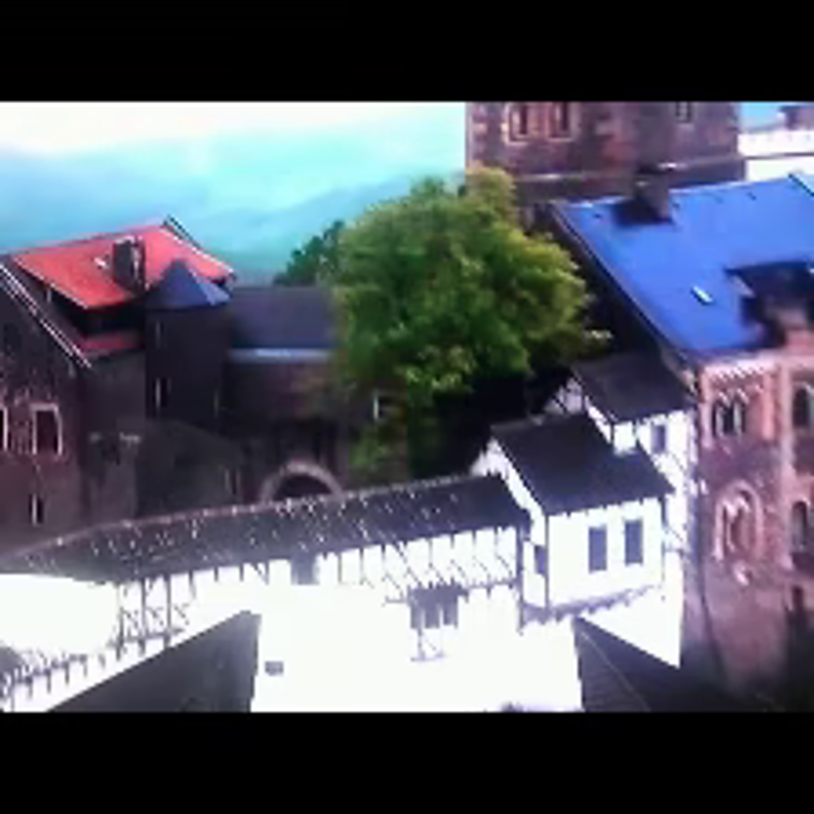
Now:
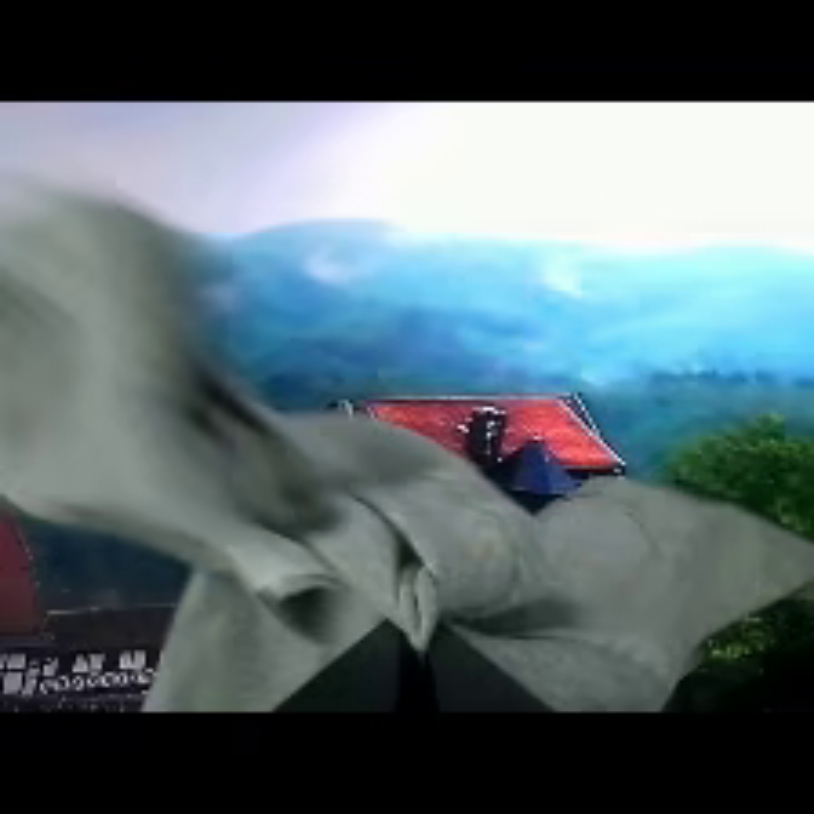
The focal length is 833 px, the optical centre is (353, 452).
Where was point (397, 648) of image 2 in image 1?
on the gripper
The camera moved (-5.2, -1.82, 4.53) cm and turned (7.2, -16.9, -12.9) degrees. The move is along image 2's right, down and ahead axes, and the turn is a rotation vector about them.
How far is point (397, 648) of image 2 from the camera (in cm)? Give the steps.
Match in image 1: it moves with the camera, so can't triangulate
Depth by eye: about 14.1 cm
